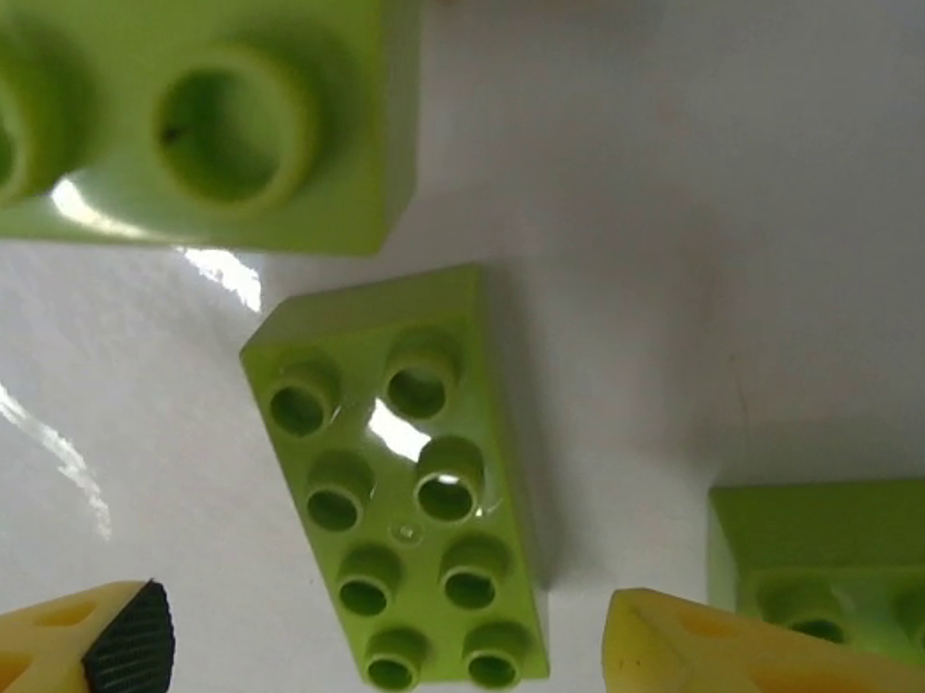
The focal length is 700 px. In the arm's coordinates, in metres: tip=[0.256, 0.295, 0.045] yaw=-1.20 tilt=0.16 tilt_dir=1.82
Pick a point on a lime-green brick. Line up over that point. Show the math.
Lime-green brick: pixel (406, 475)
Spot straight below the gripper: (397, 562)
Offset right in the image ≈ 0.000 m
Offset up in the image ≈ 0.015 m
Image right, in the arm's axes = (cos(yaw), sin(yaw)) = (cos(-1.20), sin(-1.20)) = (0.362, -0.932)
Image up, in the arm's axes = (-sin(yaw), cos(yaw)) = (0.932, 0.362)
Move = offset right × image right + offset up × image up = 0.000 × (0.362, -0.932) + 0.015 × (0.932, 0.362) = (0.014, 0.005) m
Goal = tip + move = (0.256, 0.295) + (0.014, 0.005) = (0.270, 0.300) m
Distance to move = √(0.014² + 0.005²) = 0.015 m
Lined up to begin with (within 0.02 m)? 0.015 < 0.02, so yes
